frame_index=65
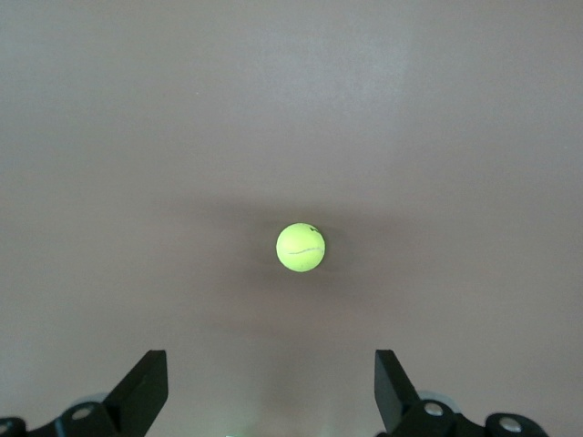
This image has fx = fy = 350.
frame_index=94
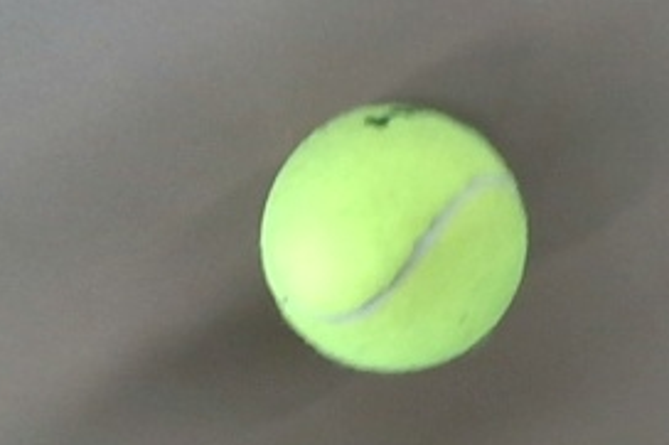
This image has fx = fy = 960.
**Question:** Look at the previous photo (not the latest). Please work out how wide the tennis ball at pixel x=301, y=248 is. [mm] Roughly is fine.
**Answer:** 68 mm

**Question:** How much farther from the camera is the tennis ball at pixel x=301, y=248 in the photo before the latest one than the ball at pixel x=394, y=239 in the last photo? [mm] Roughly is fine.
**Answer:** 248 mm

